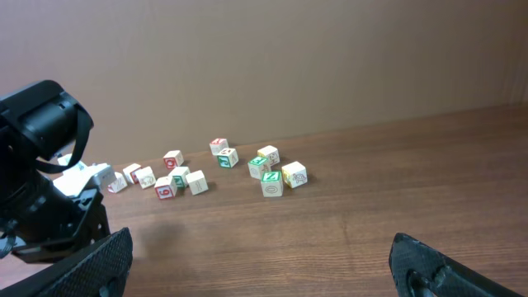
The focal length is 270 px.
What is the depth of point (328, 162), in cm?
49.5
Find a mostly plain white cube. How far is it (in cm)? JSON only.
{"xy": [196, 181], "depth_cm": 47.7}
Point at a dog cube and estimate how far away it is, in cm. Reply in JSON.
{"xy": [294, 170], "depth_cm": 43.9}
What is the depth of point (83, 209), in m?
0.29
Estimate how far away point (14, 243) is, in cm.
27.2
